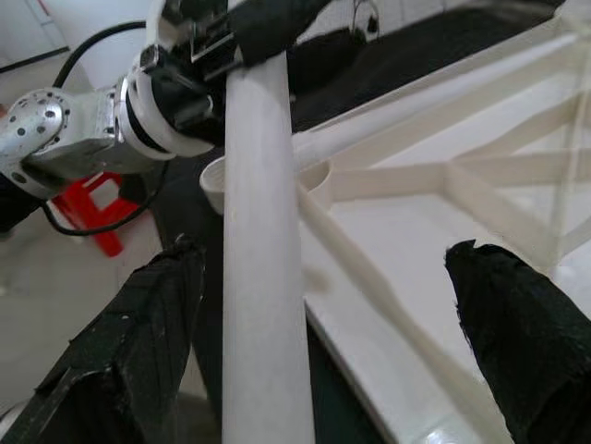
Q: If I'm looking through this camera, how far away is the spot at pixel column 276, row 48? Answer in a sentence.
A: The spot at pixel column 276, row 48 is at a depth of 6.7 inches.
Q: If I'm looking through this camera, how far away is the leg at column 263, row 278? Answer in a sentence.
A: Along the camera's viewing axis, the leg at column 263, row 278 is 5.4 inches out.
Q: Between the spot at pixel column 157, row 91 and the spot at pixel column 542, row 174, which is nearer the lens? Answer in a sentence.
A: Of the spot at pixel column 542, row 174 and the spot at pixel column 157, row 91, the lower depth value goes to the spot at pixel column 157, row 91.
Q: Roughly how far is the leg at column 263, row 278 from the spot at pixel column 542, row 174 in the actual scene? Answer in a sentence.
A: The estimated distance from the spot at pixel column 542, row 174 to the leg at column 263, row 278 is 10.3 inches.
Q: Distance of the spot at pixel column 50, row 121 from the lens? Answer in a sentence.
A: The distance between the lens and the spot at pixel column 50, row 121 is 9.2 inches.
